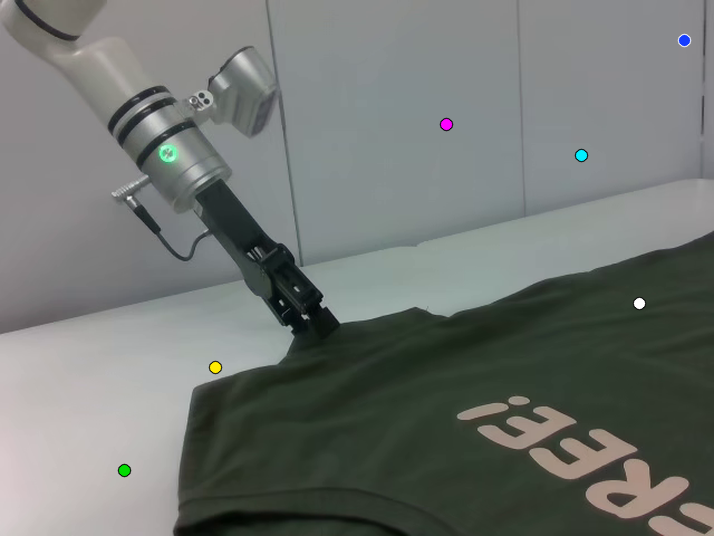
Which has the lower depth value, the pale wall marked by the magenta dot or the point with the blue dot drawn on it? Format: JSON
{"estimate": "pale wall marked by the magenta dot"}

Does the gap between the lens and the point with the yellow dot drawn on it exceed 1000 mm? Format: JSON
{"estimate": false}

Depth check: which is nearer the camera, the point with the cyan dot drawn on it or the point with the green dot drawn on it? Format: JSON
{"estimate": "point with the green dot drawn on it"}

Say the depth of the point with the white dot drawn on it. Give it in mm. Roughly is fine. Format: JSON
{"estimate_mm": 602}

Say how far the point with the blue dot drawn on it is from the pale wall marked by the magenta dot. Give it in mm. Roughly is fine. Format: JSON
{"estimate_mm": 479}

